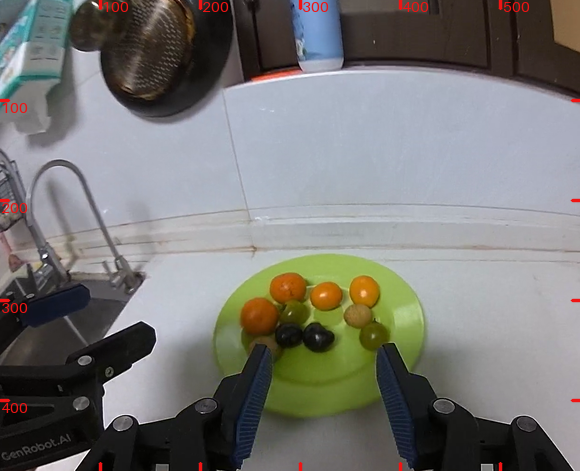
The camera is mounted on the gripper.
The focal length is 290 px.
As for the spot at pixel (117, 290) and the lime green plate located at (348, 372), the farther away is the spot at pixel (117, 290).
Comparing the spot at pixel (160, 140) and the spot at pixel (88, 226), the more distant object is the spot at pixel (88, 226).
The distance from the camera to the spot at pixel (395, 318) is 0.27 m.
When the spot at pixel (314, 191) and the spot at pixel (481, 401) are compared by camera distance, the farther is the spot at pixel (314, 191).
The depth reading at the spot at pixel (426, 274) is 0.33 m.
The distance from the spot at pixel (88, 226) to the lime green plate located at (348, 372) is 0.59 m.
